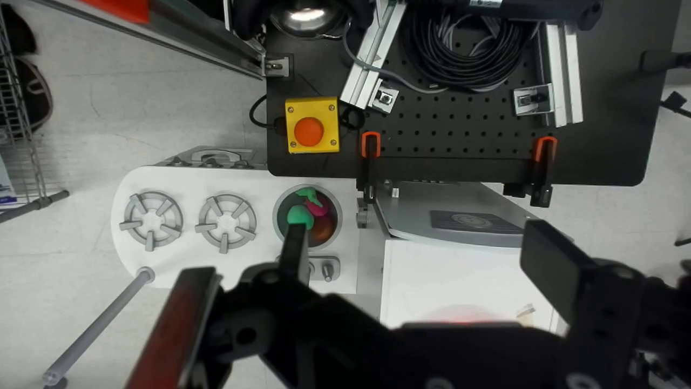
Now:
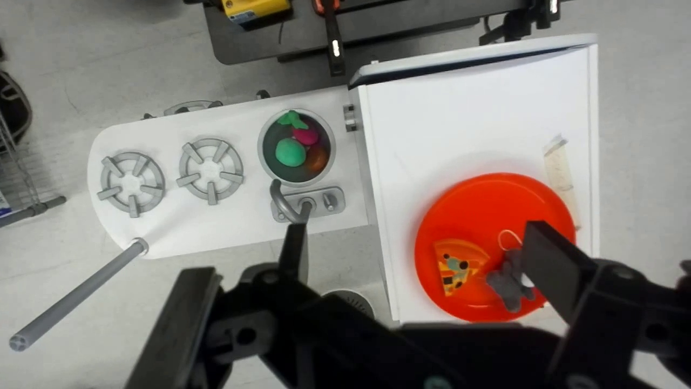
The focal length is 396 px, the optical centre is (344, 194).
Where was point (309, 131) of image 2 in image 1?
[322, 207]
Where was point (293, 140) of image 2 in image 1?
[305, 209]
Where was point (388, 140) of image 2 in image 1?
[399, 284]
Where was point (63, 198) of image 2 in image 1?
[67, 192]
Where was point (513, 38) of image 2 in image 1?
[510, 194]
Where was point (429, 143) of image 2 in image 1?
[430, 291]
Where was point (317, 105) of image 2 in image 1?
[333, 186]
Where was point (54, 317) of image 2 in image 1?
[76, 353]
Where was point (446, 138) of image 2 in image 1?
[444, 289]
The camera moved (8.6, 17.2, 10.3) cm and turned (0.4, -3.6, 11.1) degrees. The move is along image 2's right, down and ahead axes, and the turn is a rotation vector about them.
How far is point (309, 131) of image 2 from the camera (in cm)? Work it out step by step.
In image 1: (322, 207)
Lens distortion: small
With the camera's turn undone = (322, 207) rotated by (-0.4, 3.6, -11.1) degrees = (350, 211)
Shift in y = 211 − 131 = 80 px
Pixels from centre = 211 − 194 = 17 px
Depth = (focal length × move down − pixels from centre × move ahead) ÷ shift = (396 × 17.2 − 17 × 10.3) ÷ 80 = (6811.2 − 175.1) ÷ 80 = 6636.1 ÷ 80 = 83.0 cm
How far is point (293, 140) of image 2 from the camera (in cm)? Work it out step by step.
In image 1: (305, 209)
Lens distortion: small
With the camera's turn undone = (305, 209) rotated by (-0.4, 3.6, -11.1) degrees = (334, 216)
Shift in y = 216 − 140 = 76 px
Pixels from centre = 216 − 194 = 22 px
Depth = (focal length × move down − pixels from centre × move ahead) ÷ shift = (396 × 17.2 − 22 × 10.3) ÷ 76 = (6811.2 − 226.6) ÷ 76 = 6584.6 ÷ 76 = 86.6 cm
